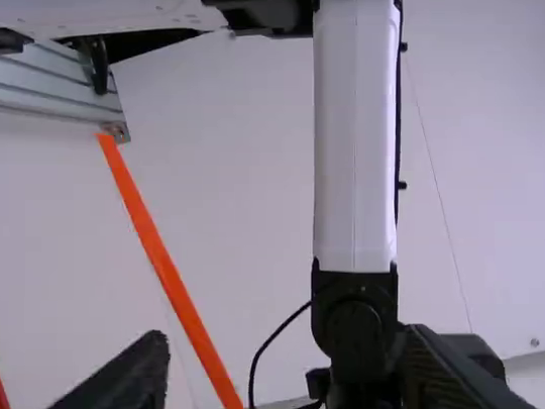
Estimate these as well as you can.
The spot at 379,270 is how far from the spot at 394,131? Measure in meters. approx. 0.090 m
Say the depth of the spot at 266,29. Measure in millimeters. approx. 303 mm
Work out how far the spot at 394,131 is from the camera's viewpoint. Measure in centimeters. approx. 25.3 cm
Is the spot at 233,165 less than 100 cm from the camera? yes
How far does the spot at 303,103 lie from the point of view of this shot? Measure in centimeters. approx. 75.2 cm
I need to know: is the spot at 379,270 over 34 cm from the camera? no
